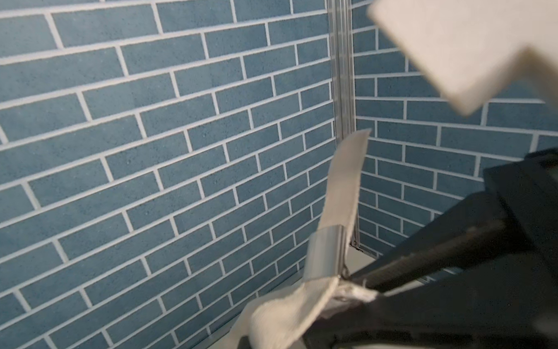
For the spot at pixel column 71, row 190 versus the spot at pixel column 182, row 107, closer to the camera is the spot at pixel column 71, row 190.
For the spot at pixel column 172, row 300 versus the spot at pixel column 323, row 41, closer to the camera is the spot at pixel column 172, row 300.
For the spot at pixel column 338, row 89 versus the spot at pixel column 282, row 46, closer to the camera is the spot at pixel column 282, row 46.
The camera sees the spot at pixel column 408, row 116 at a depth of 56.0 cm.
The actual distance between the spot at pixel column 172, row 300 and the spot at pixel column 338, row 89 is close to 52.9 cm.
